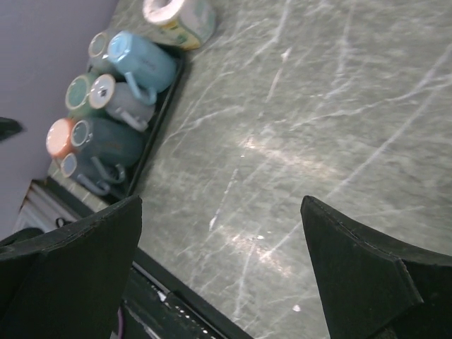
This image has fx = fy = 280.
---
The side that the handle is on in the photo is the left.
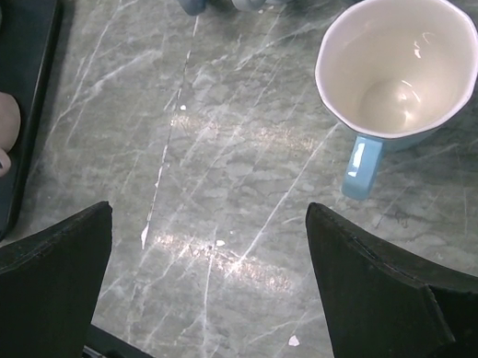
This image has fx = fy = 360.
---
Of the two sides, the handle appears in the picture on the right.
